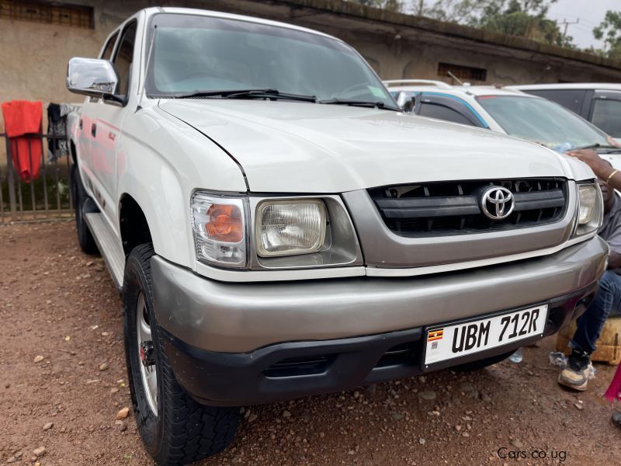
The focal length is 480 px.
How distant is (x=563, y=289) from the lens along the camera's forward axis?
1.72 m

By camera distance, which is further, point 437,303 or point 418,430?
point 418,430

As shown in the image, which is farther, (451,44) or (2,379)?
(451,44)

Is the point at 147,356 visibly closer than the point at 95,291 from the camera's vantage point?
Yes

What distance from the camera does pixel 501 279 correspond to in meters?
1.57

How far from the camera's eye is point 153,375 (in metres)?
1.95

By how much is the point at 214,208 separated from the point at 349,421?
136 centimetres

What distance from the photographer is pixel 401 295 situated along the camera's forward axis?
139 cm

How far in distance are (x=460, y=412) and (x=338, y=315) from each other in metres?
1.39

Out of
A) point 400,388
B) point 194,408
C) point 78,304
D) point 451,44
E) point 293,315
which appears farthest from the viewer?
point 451,44

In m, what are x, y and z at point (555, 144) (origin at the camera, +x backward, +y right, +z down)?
(-4.24, 2.18, -0.79)

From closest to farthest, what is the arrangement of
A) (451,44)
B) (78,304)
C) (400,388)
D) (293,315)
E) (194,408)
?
(293,315)
(194,408)
(400,388)
(78,304)
(451,44)

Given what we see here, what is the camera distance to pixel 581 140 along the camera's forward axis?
4.42 m

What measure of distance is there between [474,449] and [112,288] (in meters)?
2.70

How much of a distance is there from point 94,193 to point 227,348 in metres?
2.45

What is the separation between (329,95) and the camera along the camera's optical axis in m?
2.67

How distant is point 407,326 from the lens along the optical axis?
140 centimetres

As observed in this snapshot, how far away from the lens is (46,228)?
5.11 m

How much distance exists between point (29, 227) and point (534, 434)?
5.11 meters

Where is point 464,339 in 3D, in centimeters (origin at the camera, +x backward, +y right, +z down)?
(-155, 50, 35)

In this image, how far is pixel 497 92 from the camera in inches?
187

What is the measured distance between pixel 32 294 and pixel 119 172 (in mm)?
1822

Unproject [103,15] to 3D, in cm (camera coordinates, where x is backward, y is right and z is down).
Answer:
(-689, -300, -316)
